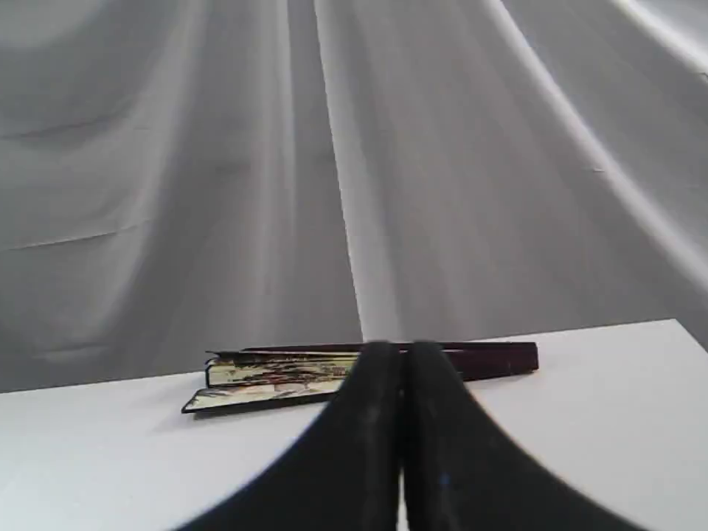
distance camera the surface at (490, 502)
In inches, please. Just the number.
2.6

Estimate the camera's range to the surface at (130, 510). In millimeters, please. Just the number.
520

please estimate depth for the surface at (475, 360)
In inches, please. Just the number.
24.3

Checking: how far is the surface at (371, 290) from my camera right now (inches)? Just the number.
39.9

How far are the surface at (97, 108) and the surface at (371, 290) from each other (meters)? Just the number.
0.460

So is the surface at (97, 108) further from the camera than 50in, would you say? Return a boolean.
false

